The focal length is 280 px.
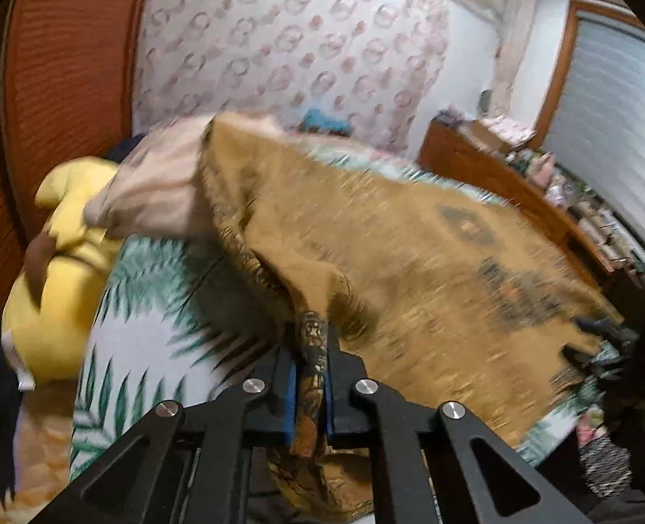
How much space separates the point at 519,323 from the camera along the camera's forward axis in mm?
207

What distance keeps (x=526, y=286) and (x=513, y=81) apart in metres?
2.335

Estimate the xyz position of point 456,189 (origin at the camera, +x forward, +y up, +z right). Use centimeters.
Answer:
(45.9, 13.0, 24.3)

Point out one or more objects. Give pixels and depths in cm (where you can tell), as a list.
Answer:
- cloth (314, 367): 8.6 cm
- yellow plush toy (56, 285)

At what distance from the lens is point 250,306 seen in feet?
0.569

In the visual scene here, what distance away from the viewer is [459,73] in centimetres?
176.1

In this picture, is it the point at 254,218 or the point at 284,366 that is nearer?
the point at 284,366

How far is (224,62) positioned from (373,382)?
2097mm

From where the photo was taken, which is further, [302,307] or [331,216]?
[331,216]

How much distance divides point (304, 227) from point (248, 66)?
1.925m

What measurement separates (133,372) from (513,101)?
8.405ft

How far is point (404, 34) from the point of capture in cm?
152.9

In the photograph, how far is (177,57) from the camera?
4.480ft

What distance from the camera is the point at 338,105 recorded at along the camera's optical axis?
1869 millimetres

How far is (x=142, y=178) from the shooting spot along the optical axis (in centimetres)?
18.8

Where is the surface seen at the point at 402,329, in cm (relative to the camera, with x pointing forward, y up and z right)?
(17.7, -4.4, 5.3)

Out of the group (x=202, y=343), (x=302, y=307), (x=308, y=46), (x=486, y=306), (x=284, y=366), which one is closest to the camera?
(x=284, y=366)

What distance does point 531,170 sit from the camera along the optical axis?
4.700ft
